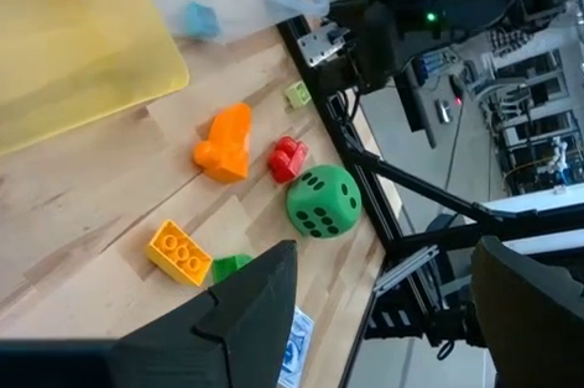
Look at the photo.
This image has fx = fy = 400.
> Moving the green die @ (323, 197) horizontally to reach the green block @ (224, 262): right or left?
left
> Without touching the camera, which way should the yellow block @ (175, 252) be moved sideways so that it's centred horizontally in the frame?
right
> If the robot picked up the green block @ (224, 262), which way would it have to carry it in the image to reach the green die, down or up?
up
